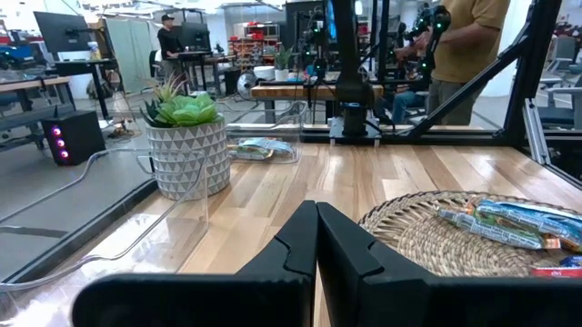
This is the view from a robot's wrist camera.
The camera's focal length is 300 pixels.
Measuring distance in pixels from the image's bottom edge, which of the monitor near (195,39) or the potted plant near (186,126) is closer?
the potted plant
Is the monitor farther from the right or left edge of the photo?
right
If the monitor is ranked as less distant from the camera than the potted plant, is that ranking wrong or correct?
wrong
